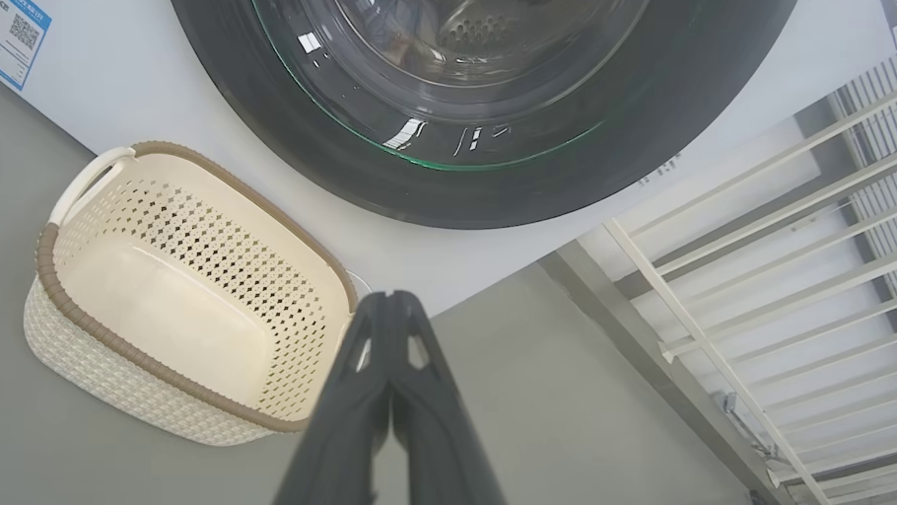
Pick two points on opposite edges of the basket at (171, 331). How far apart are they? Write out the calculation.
Real size ≈ 22.7 cm
Edges: (132, 414), (243, 184)
Apparent size = √((243 − 132)² + (414 − 184)²) = 255 px
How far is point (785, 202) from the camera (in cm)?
136.4
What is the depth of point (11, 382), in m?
0.374
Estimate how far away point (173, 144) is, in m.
0.455
